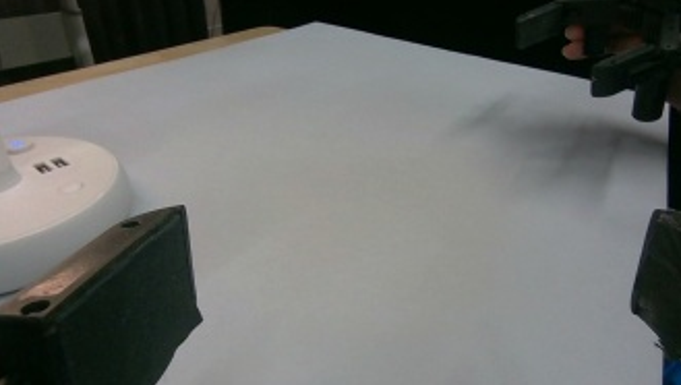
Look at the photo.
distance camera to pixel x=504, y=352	8 in
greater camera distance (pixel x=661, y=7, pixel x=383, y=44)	pixel x=383, y=44
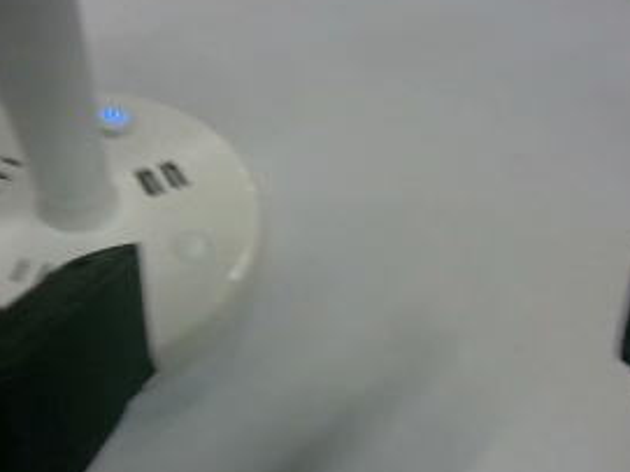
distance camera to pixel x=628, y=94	13 in
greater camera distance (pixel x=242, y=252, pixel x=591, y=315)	pixel x=591, y=315
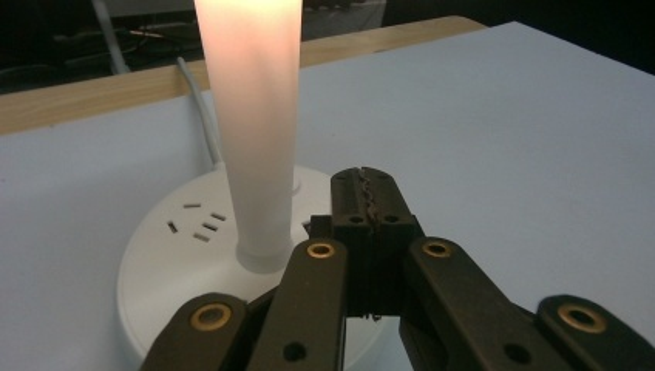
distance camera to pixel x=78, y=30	56 in
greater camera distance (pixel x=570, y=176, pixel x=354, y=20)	pixel x=354, y=20
